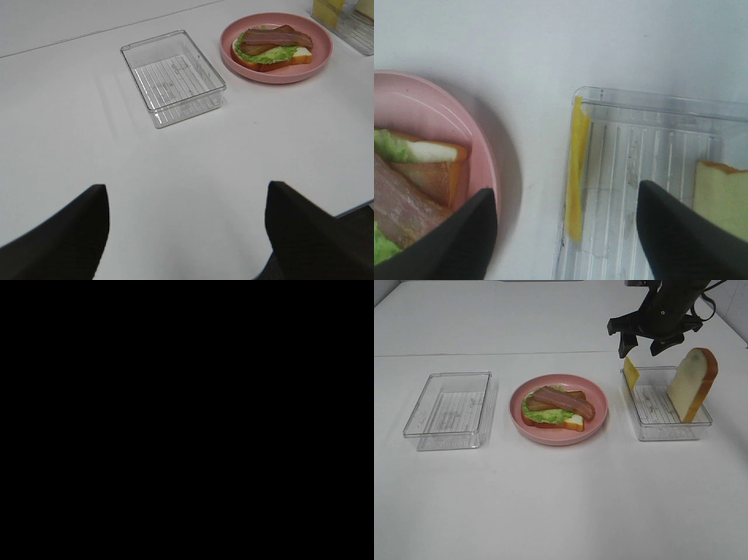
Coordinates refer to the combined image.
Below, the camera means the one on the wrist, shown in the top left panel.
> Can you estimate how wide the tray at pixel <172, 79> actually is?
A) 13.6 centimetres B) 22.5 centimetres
A
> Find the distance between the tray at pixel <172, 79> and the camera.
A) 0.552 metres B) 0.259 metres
A
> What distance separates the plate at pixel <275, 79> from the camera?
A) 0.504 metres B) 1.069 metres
A
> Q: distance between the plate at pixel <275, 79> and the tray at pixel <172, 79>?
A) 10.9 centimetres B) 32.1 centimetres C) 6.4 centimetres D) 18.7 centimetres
D
